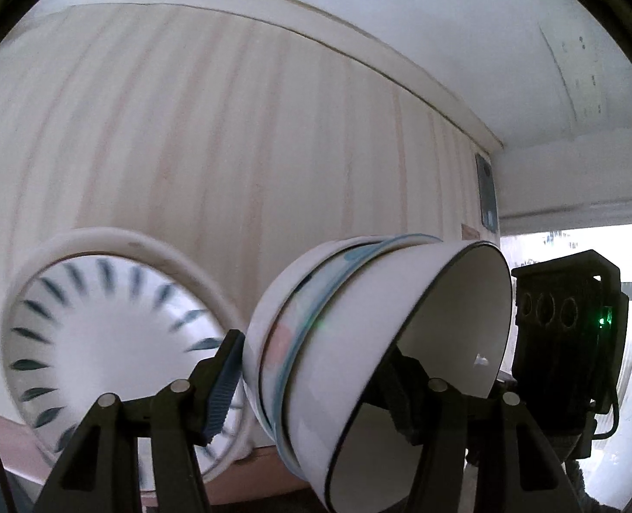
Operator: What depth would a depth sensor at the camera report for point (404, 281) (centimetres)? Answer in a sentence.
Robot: From the lens, point (404, 281) is about 7.4 cm away.
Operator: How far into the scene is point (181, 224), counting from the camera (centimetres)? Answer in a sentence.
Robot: Along the camera's viewing axis, point (181, 224) is 18.2 cm out.
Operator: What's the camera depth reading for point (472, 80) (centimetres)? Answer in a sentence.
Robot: The range from the camera to point (472, 80) is 30.1 cm.
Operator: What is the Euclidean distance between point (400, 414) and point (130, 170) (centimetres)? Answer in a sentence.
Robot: Between point (400, 414) and point (130, 170), the distance is 22.8 cm.
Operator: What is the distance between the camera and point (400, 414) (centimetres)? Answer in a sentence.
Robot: The estimated depth of point (400, 414) from the camera is 7.3 cm.
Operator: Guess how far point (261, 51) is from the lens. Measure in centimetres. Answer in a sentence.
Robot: As far as I can tell, point (261, 51) is 22.2 cm from the camera.
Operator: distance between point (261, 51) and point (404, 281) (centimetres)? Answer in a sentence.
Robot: As the crow flies, point (261, 51) to point (404, 281) is 28.9 cm.
